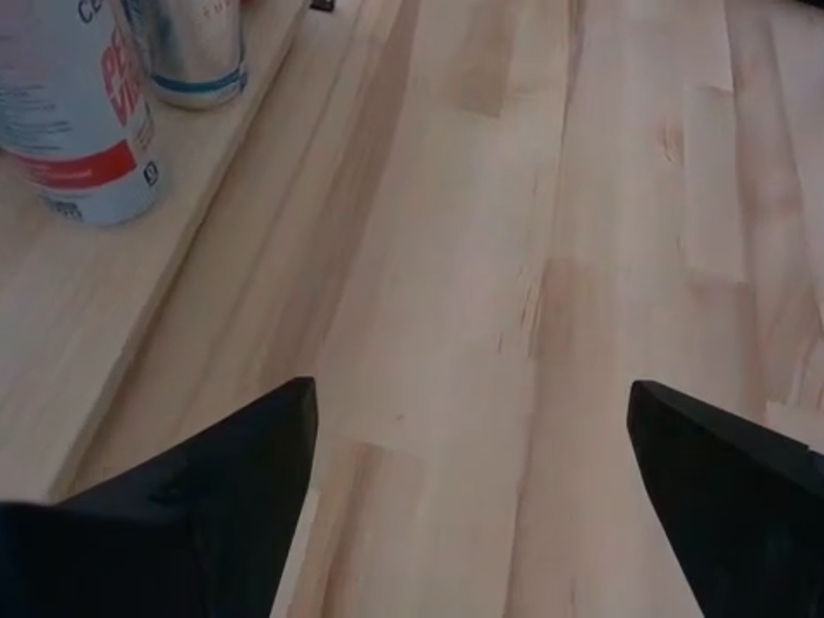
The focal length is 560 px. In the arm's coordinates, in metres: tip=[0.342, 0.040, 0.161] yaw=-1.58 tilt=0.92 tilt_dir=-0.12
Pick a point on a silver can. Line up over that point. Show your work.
Silver can: pixel (186, 28)
Going straight down, the gripper lands at: (406, 552)
Gap right in the picture ≈ -0.118 m
Gap up in the picture ≈ 0.199 m
Picture right, in the arm's axes = (cos(yaw), sin(yaw)) = (cos(-1.58), sin(-1.58)) = (-0.009, -1.000)
Picture up, in the arm's axes = (-sin(yaw), cos(yaw)) = (1.000, -0.009)
Move = gap right × picture right + gap up × picture up = -0.118 × (-0.009, -1.000) + 0.199 × (1.000, -0.009) = (0.200, 0.116) m
New position = tip + move = (0.342, 0.040) + (0.200, 0.116) = (0.542, 0.156) m
Distance to move = √(0.200² + 0.116²) = 0.231 m
Lined up before moving (within 0.02 m)? 0.231 ≥ 0.02, so no
